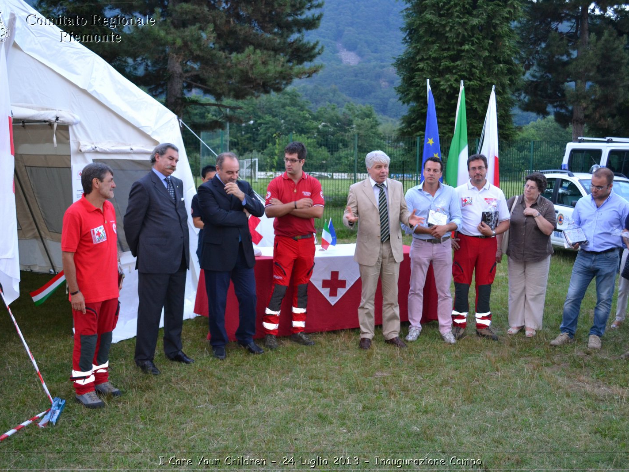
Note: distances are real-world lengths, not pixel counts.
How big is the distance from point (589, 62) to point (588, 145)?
1395cm

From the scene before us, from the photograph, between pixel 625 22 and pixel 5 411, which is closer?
pixel 5 411

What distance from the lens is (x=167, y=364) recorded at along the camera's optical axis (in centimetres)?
476

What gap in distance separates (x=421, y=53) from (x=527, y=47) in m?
5.92

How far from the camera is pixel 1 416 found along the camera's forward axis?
376 cm

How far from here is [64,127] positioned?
18.5 feet

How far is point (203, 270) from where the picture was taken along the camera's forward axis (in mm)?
5584

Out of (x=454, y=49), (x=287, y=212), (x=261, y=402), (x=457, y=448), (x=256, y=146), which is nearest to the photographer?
(x=457, y=448)

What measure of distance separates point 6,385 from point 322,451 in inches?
101

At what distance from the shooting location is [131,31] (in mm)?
13138

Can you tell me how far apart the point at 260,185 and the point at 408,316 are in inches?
408

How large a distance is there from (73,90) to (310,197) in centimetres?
242

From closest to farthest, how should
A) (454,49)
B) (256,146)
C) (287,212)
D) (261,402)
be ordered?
1. (261,402)
2. (287,212)
3. (256,146)
4. (454,49)

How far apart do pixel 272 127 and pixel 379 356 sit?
28.1 meters

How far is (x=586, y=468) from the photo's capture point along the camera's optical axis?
10.4 feet

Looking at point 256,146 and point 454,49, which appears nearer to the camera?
point 256,146

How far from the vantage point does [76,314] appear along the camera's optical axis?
389 centimetres

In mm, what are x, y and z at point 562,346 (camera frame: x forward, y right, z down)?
(5327, 2382, 1060)

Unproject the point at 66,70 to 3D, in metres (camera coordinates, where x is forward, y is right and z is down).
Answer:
(5.18, -2.28, -1.52)

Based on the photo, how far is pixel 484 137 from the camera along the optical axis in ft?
23.3

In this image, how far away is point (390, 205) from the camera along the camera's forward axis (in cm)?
517

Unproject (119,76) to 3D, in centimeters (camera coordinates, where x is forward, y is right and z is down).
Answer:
(560, -195, -159)

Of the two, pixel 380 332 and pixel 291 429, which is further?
pixel 380 332
